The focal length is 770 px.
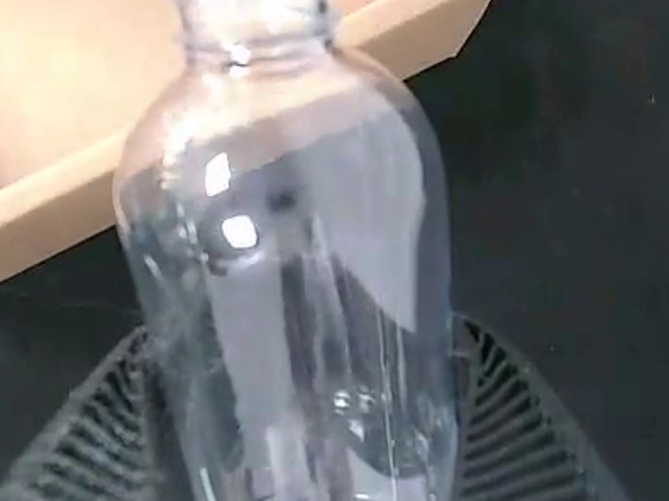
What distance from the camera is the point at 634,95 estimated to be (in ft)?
0.690

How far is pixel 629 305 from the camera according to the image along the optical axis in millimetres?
207

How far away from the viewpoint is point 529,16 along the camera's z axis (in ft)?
0.693

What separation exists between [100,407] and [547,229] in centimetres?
13.8

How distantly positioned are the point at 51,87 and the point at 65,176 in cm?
6.9

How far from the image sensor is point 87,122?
0.207 meters

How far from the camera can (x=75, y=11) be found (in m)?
0.208

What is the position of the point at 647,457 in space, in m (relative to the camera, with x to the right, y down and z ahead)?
(0.084, 0.055, 0.205)

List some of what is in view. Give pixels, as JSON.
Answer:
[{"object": "uncapped bottle", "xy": [283, 236]}]

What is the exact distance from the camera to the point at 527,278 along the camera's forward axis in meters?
0.208

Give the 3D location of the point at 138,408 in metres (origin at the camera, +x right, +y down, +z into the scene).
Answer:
(-0.028, 0.022, 0.109)

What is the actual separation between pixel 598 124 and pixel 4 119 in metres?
0.161

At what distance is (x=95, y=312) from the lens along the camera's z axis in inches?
8.07

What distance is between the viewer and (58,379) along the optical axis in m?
0.204

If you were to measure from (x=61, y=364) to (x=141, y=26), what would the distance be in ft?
0.303
